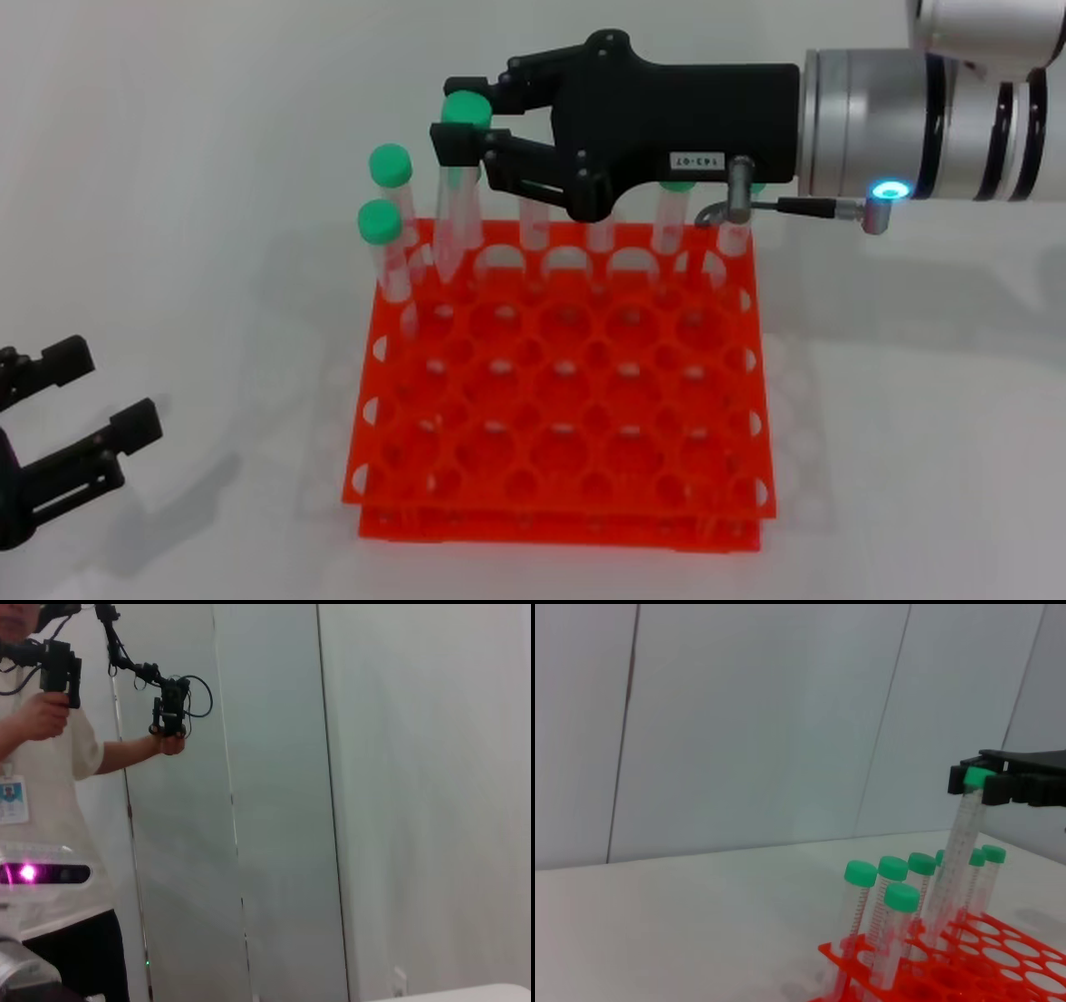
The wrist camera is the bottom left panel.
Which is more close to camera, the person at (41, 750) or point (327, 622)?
person at (41, 750)
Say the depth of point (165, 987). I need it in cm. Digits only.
206
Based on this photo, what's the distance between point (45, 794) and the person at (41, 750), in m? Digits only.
0.10
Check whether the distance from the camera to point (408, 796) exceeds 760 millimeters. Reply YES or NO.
YES.
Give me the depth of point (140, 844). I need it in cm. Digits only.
200
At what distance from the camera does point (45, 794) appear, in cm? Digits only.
123
